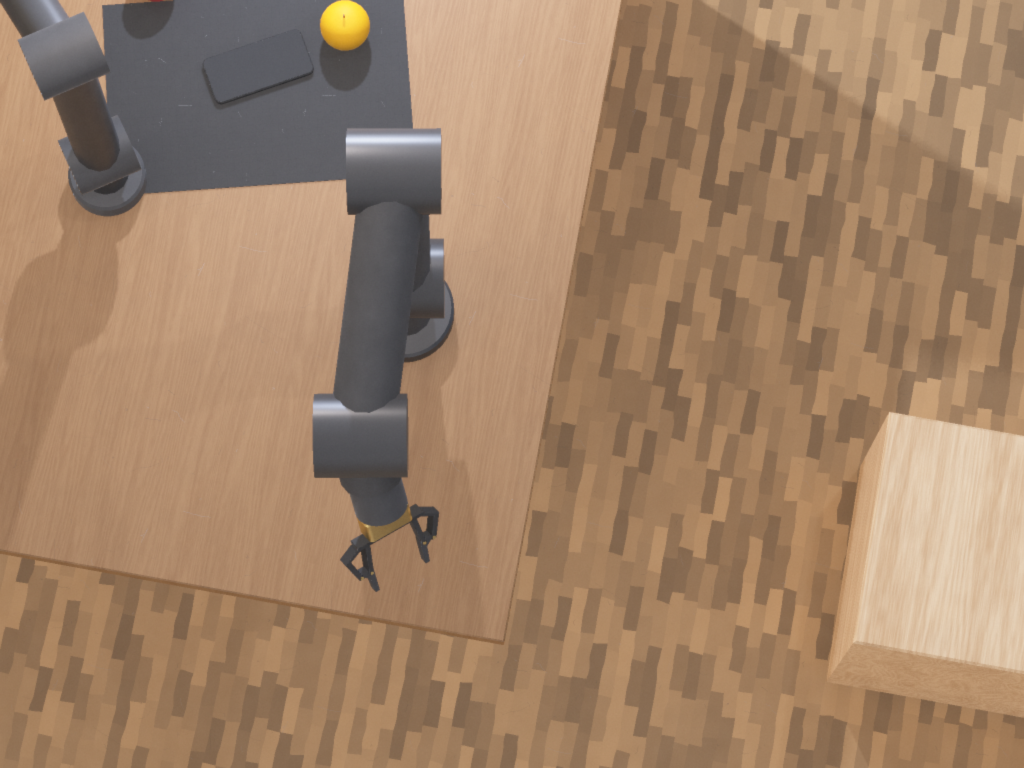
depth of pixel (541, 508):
5.3 m
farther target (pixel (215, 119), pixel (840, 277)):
pixel (840, 277)
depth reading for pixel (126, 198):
4.5 m
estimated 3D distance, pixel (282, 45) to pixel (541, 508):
1.1 m
